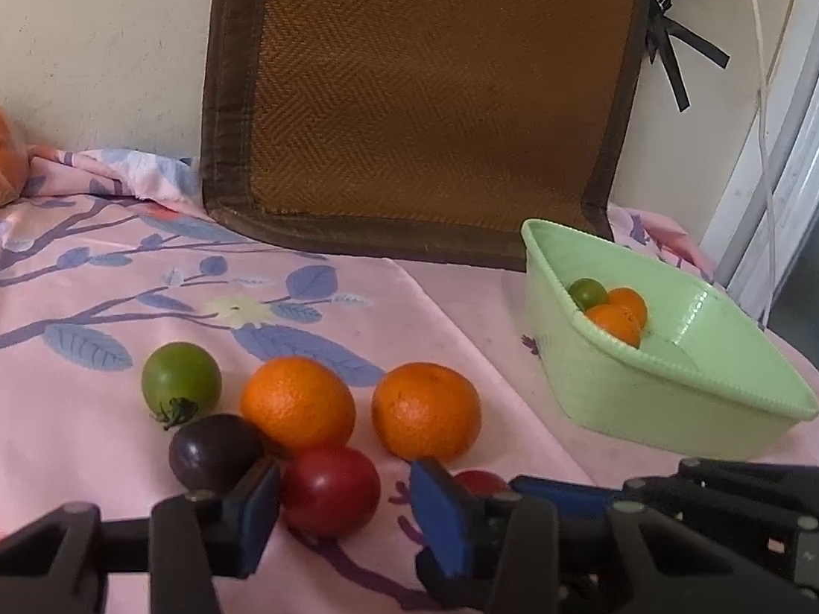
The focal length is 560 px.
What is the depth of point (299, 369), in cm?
17.6
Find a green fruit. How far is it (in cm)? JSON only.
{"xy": [180, 375], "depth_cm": 17.6}
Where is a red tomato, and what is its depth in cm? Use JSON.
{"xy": [329, 486], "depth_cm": 15.0}
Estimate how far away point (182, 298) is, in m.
0.256
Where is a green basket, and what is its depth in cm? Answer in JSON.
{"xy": [706, 386], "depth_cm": 20.5}
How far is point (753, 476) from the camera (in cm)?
14.7
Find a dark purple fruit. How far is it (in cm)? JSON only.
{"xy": [213, 449], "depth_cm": 15.5}
